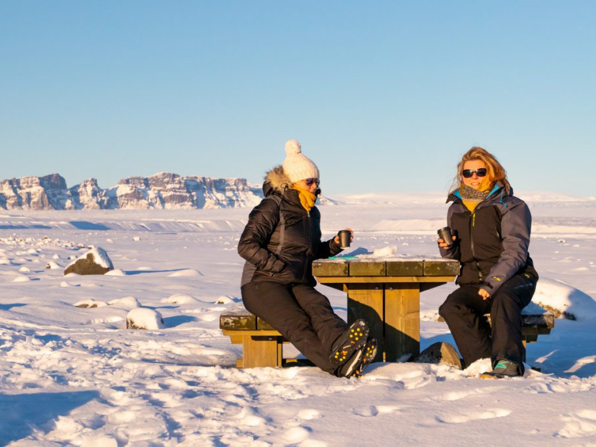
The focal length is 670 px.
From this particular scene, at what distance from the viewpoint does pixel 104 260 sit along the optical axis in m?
12.5

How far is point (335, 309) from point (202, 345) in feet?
7.95

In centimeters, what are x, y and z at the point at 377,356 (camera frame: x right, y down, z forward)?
(57, 95, 475)

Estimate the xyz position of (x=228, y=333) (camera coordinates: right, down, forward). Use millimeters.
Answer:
(-480, 761, 4611)

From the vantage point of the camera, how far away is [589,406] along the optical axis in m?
3.19

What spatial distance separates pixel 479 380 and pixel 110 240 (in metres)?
32.1

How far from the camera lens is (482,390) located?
11.8 feet

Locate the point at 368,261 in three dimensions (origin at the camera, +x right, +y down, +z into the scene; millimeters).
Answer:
(475, 257, 4511)

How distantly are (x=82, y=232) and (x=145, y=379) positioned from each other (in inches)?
1855

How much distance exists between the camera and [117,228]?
7912 centimetres

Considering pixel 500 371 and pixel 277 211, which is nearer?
pixel 500 371

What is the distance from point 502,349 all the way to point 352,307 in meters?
1.11

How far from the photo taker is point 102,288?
9655 mm

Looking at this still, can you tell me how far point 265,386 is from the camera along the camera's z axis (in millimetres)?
4043

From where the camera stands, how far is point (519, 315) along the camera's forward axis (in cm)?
425

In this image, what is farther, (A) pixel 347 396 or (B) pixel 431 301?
(B) pixel 431 301

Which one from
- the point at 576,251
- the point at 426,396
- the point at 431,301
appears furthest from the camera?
the point at 576,251

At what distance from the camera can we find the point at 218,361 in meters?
5.15

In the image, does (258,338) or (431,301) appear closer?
(258,338)

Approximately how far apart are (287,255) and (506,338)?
62.1 inches

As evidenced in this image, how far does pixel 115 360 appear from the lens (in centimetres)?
485

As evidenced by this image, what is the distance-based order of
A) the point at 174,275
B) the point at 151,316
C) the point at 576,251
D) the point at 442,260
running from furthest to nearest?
the point at 576,251
the point at 174,275
the point at 151,316
the point at 442,260

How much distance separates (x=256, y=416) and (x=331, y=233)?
157ft
